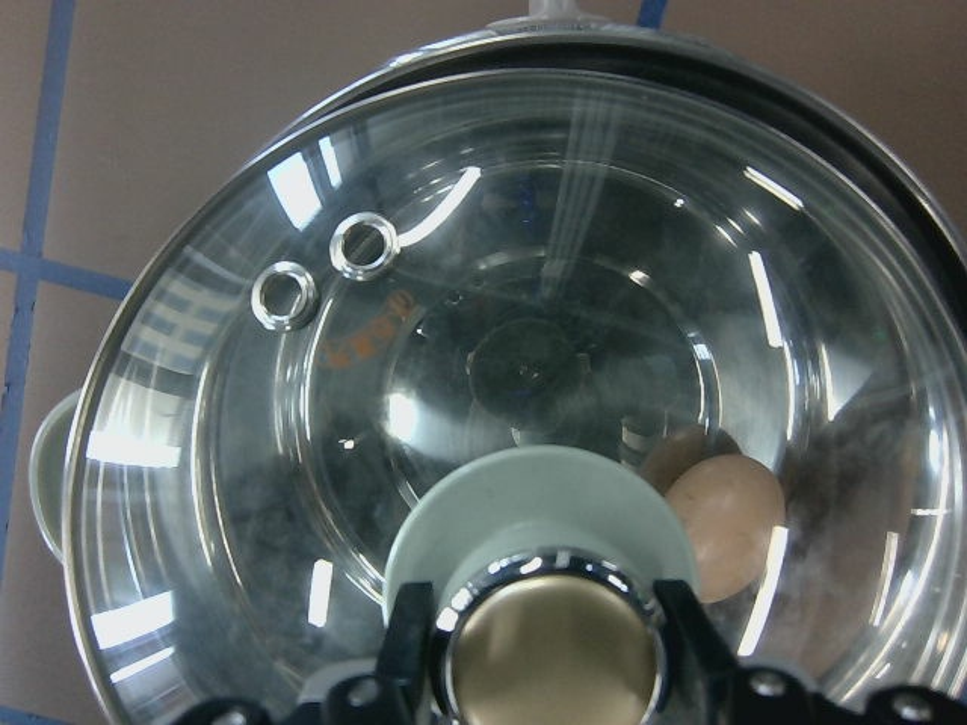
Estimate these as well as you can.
Lining my fingers up with the egg located at (727,499) takes a sideways move of 7.5 cm to the right.
Along where the gripper points, the separation between its tips and the egg located at (727,499) is 9.3 cm.
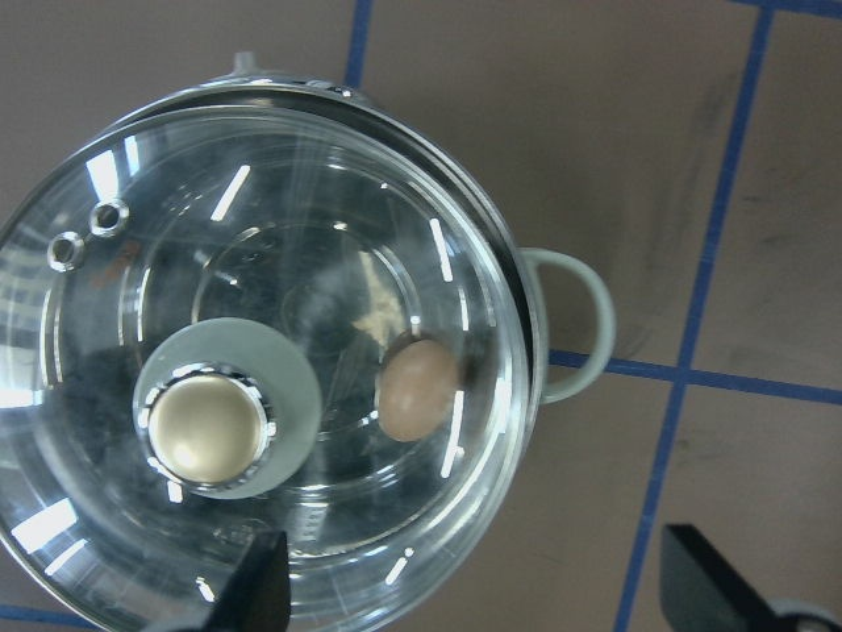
Lining my fingers up with the egg located at (419,381) takes a sideways move of 1.5 cm to the left.
Along where the gripper points, the separation between its tips and the egg located at (419,381) is 15.4 cm.
